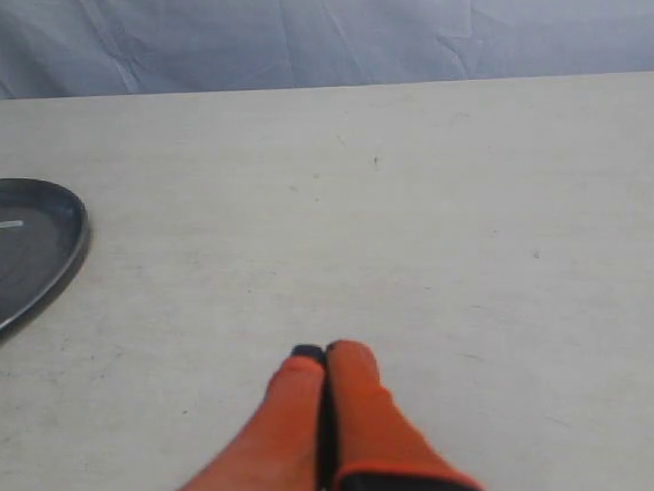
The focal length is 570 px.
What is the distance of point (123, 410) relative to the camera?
0.33 metres

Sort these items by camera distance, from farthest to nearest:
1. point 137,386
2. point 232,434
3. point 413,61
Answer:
point 413,61, point 137,386, point 232,434

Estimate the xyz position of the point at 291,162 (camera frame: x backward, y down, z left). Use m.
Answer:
(-0.530, -0.077, 0.033)

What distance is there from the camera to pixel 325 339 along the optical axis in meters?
0.35

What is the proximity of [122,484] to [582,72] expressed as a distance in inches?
26.71

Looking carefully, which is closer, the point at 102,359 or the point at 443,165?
the point at 102,359

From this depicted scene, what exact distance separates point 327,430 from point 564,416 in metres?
0.23

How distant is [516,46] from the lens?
27.62 inches

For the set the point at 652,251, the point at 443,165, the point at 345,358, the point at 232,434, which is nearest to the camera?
the point at 345,358

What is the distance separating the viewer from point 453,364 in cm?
32.4

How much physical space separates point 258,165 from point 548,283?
0.933ft

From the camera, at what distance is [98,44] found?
0.83m

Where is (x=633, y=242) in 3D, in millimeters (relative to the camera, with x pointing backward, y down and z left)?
(-383, -2, -204)

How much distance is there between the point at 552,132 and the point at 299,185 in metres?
0.23

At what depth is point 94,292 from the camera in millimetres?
417

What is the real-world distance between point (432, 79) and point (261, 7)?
0.24 meters

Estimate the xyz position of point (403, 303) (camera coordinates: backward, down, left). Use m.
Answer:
(-0.367, 0.037, -0.049)

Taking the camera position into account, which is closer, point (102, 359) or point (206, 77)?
point (102, 359)

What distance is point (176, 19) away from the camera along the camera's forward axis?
2.549 feet

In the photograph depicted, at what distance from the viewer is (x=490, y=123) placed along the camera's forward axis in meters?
0.54

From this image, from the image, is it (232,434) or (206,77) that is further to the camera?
(206,77)

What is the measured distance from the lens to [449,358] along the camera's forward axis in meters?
0.33

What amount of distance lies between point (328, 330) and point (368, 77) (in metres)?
0.50
